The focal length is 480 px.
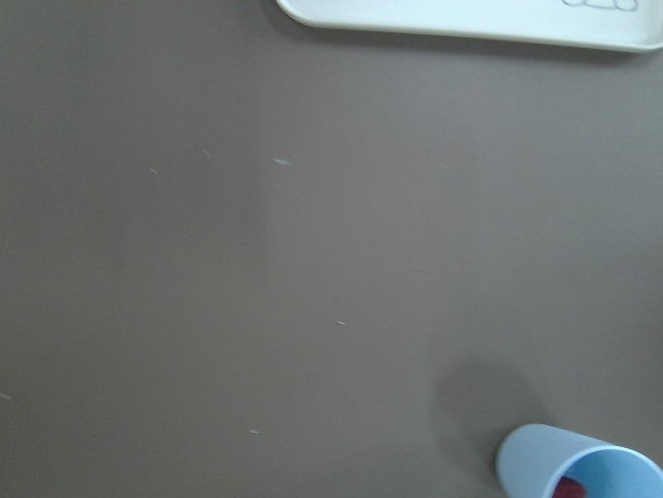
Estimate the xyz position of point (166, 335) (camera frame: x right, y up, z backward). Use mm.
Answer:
(-111, -56, -324)

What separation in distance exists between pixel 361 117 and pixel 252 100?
78mm

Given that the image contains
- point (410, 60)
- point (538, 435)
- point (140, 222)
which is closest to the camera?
point (538, 435)

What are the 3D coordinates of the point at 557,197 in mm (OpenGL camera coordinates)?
(164, 39, -350)

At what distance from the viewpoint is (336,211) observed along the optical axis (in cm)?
33.8

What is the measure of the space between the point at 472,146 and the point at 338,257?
0.127 metres

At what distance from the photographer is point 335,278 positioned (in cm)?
33.4

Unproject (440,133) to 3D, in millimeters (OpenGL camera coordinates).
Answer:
(78, 85, -348)

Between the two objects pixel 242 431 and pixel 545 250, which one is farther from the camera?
pixel 545 250

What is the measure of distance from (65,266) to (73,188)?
53mm

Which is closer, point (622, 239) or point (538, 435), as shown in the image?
point (538, 435)

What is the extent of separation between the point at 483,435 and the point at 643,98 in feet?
0.908

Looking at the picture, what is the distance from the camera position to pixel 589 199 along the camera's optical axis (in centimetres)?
35.2

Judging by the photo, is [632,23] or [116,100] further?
[632,23]

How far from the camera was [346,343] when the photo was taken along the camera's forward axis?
0.331 m

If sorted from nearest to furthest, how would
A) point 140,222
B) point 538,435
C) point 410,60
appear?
point 538,435 → point 140,222 → point 410,60

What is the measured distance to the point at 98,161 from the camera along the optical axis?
32.9 centimetres

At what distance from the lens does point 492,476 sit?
1.086ft

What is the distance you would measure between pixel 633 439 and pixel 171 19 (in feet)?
1.451

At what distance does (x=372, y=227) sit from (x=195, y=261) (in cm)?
12.4

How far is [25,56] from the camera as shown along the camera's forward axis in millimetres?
330

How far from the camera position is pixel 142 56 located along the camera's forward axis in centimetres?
33.7

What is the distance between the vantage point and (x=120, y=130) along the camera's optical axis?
0.332 m
